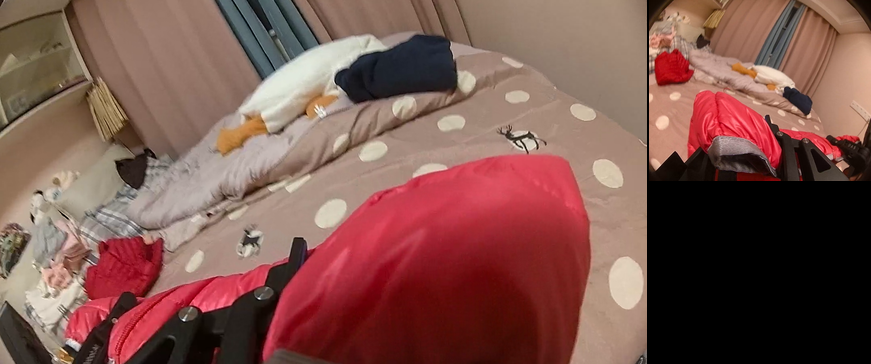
Query: How much farther away does the point at <790, 29> sit than the point at <800, 146>?
Result: 0.945 metres.
Query: the point at <694, 69> further from lens than the curtain located at <746, 35>
True or false?
Result: False.
Query: Q: distance between the curtain located at <746, 35> and the point at <800, 146>?
Result: 1.486 metres.
Query: For the point at <796, 47> and the point at <722, 129>, whose distance to the camera is larger?
Result: The point at <796, 47>.
Query: How far from the camera would you say the point at <812, 42> is?
Result: 1.066 metres.
Query: Quick one: depth of the point at <790, 28>?
Result: 1.005 metres.
